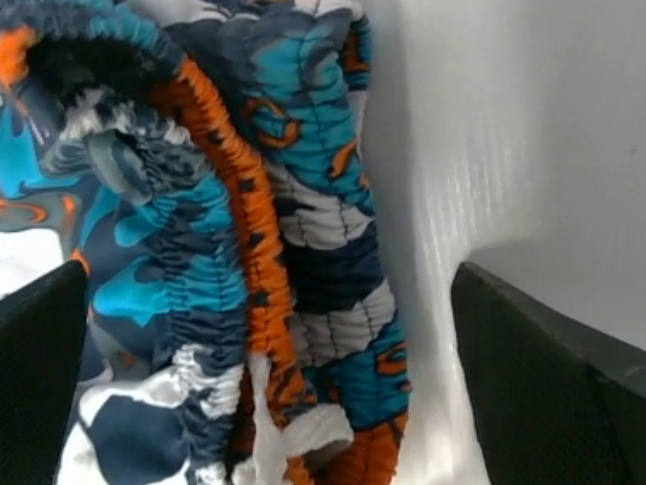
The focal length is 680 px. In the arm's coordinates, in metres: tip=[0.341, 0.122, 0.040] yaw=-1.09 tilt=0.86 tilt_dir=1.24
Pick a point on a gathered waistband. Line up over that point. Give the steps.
Gathered waistband: at (229, 238)
Spot straight below the gripper: (254, 284)
Offset right in the picture ~ 0.000 m
Offset up in the picture ~ 0.013 m
Picture right, in the arm's axes = (cos(yaw), sin(yaw)) = (cos(-1.09), sin(-1.09)) = (0.462, -0.887)
Picture up, in the arm's axes = (-sin(yaw), cos(yaw)) = (0.887, 0.462)
Move = offset right * picture right + offset up * picture up = 0.000 * (0.462, -0.887) + 0.013 * (0.887, 0.462) = (0.012, 0.006) m
Goal = tip + move = (0.341, 0.122) + (0.012, 0.006) = (0.353, 0.128) m
Distance to move = sqrt(0.012**2 + 0.006**2) = 0.013 m
Already lined up (within 0.02 m)? 0.013 < 0.02, so yes
